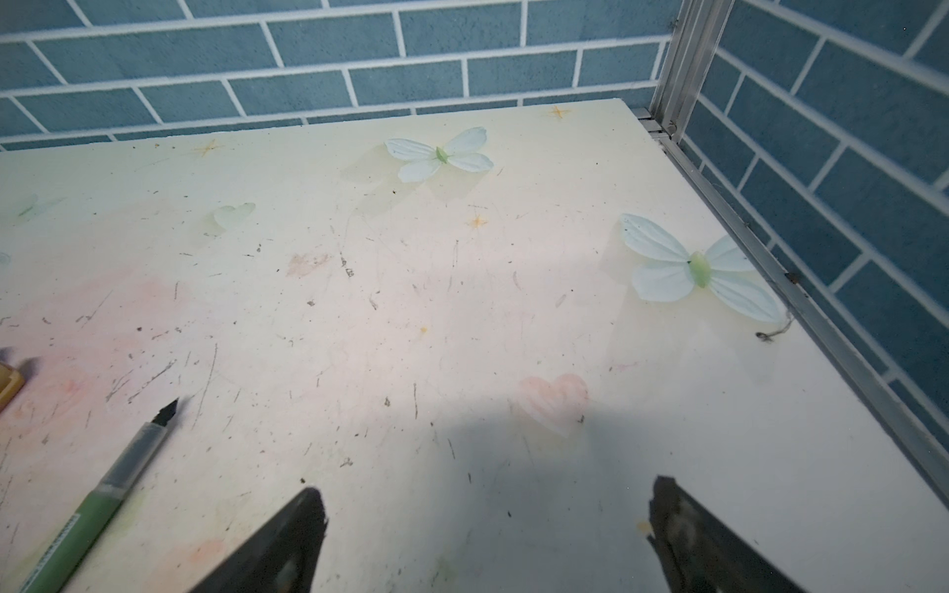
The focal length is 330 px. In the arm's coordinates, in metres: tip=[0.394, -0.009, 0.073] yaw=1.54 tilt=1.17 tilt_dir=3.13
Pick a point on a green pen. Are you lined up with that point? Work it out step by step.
Green pen: at (103, 498)
Spot straight below the gripper: (486, 539)
Gap right in the picture: about -0.170 m
Gap up in the picture: about 0.016 m
Picture right, in the arm's axes = (cos(yaw), sin(yaw)) = (cos(1.54), sin(1.54)) = (0.031, 1.000)
Picture up, in the arm's axes = (-sin(yaw), cos(yaw)) = (-1.000, 0.031)
Move = gap right * picture right + gap up * picture up = -0.170 * (0.031, 1.000) + 0.016 * (-1.000, 0.031) = (-0.021, -0.170) m
Target = tip + move = (0.394, -0.009) + (-0.021, -0.170) = (0.373, -0.179) m
Distance to move = sqrt((-0.021)^2 + (-0.170)^2) = 0.171 m
Lined up (within 0.02 m)? 0.171 >= 0.02, so no
